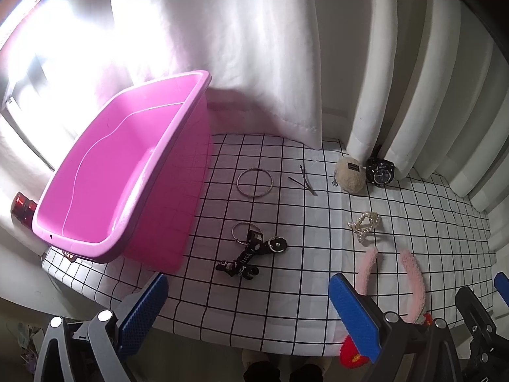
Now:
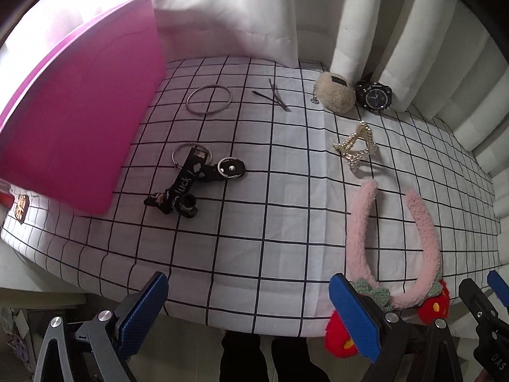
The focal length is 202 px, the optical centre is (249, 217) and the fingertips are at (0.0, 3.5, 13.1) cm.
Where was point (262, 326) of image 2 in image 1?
[298, 349]
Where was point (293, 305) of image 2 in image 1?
[318, 335]
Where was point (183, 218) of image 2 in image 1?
[244, 279]
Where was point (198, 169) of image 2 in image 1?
[258, 248]
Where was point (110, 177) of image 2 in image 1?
[179, 242]
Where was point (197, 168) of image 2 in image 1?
[258, 247]
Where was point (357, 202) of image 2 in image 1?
[363, 264]
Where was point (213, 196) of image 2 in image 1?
[265, 265]
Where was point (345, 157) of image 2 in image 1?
[355, 233]
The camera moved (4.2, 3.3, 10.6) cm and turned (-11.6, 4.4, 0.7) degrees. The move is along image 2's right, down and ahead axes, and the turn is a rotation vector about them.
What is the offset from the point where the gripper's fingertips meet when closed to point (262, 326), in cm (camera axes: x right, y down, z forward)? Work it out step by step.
Same point in image 1: (298, 349)
Lens distortion: too large to triangulate
Depth ≈ 17.9 cm
Right of the camera ≈ 1.3 cm
Down from the camera ≈ 10.9 cm
Offset = (right, down, depth) − fingertips = (1.3, 10.9, 17.9) − (0.0, 3.5, 13.1) = (1.3, 7.4, 4.8) cm
Is that point where the fingertips would close? no
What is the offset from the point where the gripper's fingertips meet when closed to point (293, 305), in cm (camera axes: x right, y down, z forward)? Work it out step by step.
Same point in image 1: (318, 335)
Lens distortion: too large to triangulate
Depth ≈ 18.6 cm
Right of the camera ≈ 4.4 cm
Down from the camera ≈ 8.9 cm
Offset = (right, down, depth) − fingertips = (4.4, 8.9, 18.6) − (0.0, 3.5, 13.1) = (4.4, 5.4, 5.5) cm
Is that point where the fingertips would close? no
